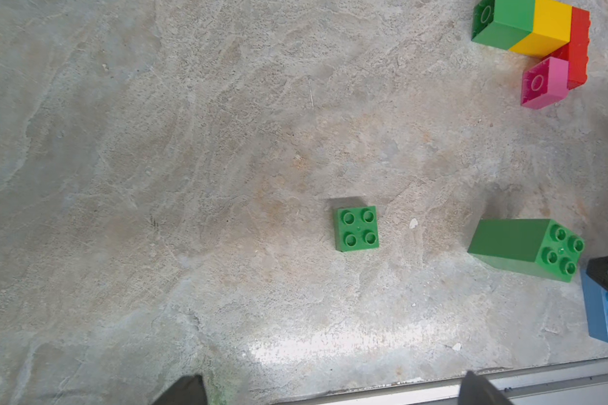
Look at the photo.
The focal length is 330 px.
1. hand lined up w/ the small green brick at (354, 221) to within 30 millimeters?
nope
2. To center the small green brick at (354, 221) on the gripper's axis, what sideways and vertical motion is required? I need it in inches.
0.7 to the right and 1.5 down
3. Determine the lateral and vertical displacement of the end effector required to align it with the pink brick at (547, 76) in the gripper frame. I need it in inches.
7.5 to the right and 2.0 up
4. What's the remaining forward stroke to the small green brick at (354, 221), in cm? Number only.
15.6
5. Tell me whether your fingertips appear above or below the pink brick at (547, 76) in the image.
below
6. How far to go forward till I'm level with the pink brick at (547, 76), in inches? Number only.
9.5
